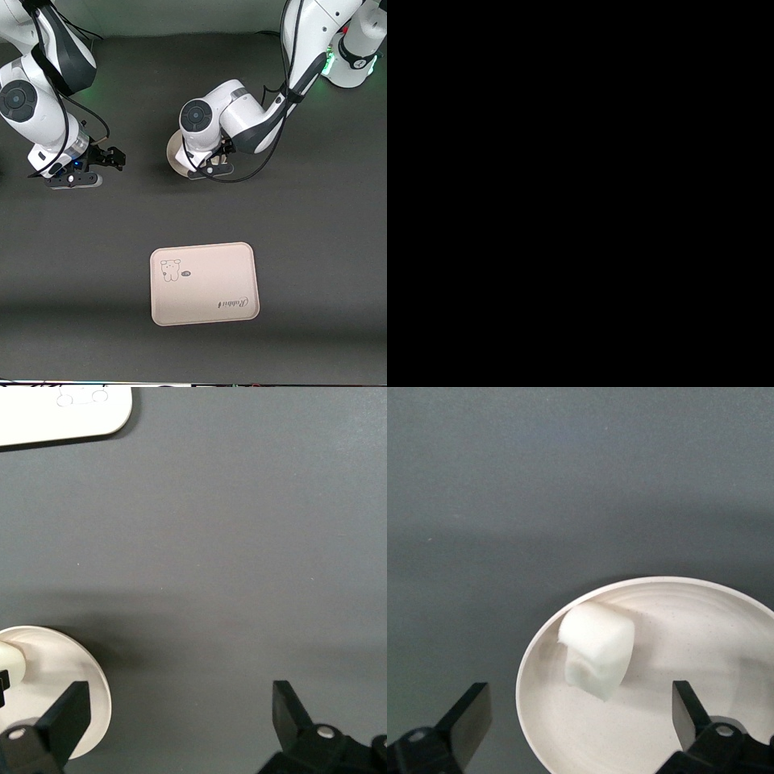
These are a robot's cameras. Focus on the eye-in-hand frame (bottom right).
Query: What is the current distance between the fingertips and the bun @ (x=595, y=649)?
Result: 0.03 metres.
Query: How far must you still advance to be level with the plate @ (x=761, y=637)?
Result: 0.04 metres.
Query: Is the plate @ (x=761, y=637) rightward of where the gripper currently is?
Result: Yes.
